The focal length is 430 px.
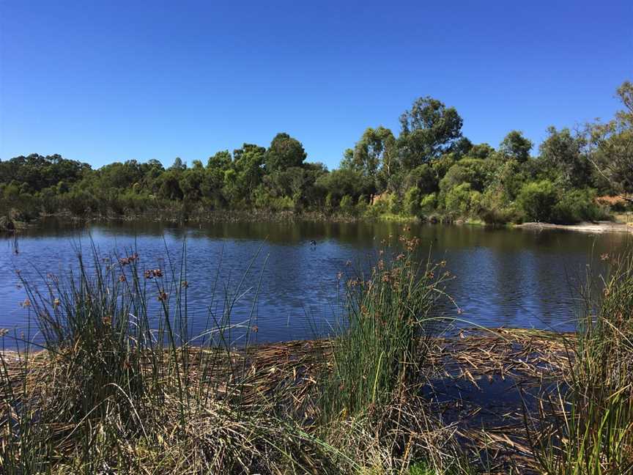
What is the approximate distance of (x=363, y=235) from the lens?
2739cm

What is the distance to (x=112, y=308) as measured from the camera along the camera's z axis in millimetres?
3053

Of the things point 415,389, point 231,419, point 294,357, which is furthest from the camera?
point 294,357

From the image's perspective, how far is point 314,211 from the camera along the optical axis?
4688cm

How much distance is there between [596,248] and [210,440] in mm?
22947

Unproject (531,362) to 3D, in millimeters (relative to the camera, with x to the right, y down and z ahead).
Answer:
(2586, 1502, 5152)

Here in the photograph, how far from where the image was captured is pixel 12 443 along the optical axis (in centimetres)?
190

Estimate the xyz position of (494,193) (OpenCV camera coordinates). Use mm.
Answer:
(17350, -4328, 41844)

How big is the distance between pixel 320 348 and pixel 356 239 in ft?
68.2

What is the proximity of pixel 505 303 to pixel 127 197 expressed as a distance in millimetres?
42139

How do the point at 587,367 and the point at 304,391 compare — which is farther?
the point at 304,391

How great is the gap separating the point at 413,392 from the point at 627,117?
3899 cm

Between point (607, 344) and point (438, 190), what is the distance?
48267mm

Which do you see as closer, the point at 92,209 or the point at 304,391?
the point at 304,391

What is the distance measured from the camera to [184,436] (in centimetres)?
235

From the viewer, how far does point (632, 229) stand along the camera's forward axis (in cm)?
2689

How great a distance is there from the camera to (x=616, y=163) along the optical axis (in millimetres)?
34531

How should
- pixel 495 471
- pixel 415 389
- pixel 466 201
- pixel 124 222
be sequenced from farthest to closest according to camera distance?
pixel 466 201 → pixel 124 222 → pixel 415 389 → pixel 495 471

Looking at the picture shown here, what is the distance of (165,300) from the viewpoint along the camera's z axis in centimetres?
292

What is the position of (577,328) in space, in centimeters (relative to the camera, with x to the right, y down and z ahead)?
(235, 81, 386)

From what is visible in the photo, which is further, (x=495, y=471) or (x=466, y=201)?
(x=466, y=201)

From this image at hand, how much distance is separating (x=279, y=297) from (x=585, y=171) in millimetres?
42953

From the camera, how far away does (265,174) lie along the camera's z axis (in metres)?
59.7
